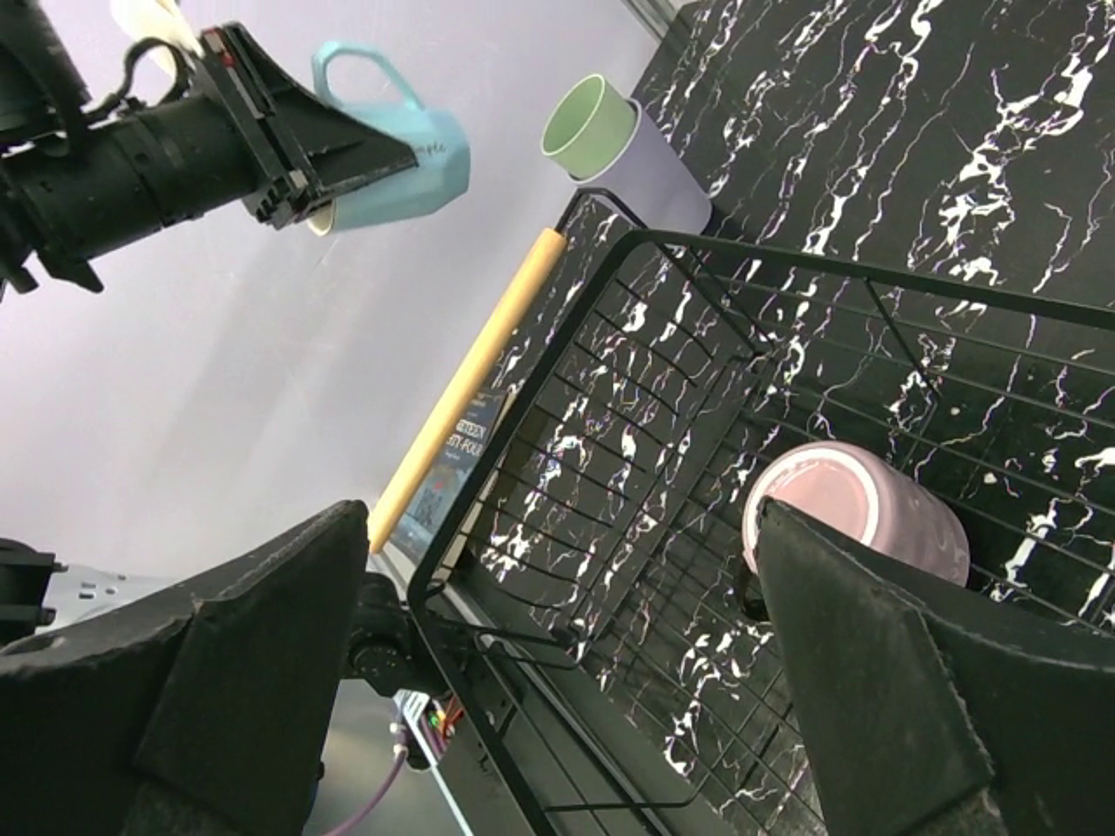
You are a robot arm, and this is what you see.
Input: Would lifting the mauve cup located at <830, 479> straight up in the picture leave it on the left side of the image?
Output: no
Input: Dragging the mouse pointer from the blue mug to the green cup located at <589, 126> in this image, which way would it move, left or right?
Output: right
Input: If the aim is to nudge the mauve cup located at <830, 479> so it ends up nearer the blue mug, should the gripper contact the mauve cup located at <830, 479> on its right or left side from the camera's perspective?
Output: right
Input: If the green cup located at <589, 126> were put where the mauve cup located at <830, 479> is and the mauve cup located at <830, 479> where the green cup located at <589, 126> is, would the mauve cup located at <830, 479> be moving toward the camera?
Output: no
